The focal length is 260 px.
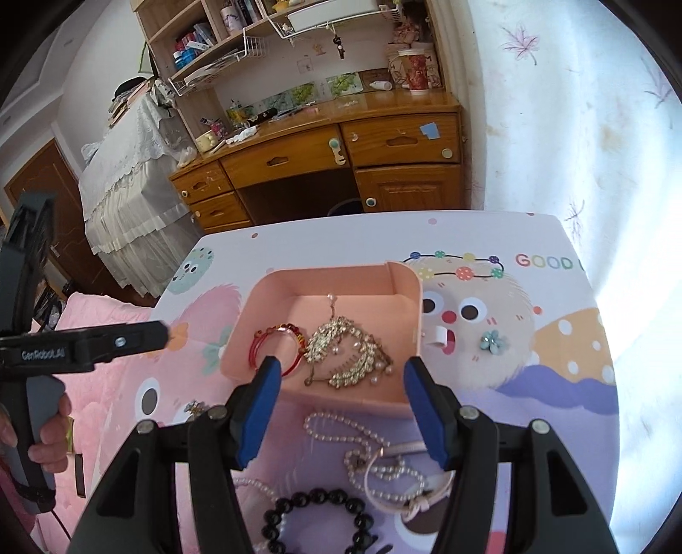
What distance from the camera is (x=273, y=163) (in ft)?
2.61

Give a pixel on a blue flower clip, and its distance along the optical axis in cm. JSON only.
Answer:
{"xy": [494, 341], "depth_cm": 20.4}

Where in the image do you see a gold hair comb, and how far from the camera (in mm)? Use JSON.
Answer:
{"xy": [349, 354], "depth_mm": 241}

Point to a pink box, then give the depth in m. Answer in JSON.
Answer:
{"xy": [324, 273], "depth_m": 0.265}

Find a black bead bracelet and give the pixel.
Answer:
(320, 524)

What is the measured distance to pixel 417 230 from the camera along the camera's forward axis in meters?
0.33

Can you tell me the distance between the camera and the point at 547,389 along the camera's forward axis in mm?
164

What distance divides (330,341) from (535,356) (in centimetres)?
20.1

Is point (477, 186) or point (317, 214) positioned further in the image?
point (317, 214)

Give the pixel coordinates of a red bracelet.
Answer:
[277, 345]

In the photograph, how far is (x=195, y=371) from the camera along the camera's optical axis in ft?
0.92

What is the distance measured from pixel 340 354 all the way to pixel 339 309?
0.178ft

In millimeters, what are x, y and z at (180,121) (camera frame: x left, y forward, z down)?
(831, 923, -884)

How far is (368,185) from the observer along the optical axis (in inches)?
30.95

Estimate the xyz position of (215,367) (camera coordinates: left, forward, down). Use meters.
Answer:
(0.152, 0.277, 0.088)

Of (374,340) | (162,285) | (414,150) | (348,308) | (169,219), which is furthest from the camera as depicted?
(162,285)

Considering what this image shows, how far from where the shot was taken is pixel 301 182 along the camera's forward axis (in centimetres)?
123.8

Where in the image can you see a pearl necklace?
[350, 440]

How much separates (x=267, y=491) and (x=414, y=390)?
0.18 meters

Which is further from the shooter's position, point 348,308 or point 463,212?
point 463,212

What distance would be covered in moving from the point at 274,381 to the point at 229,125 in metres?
1.50

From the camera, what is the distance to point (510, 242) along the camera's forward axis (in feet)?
0.90

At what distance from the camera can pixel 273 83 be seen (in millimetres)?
957
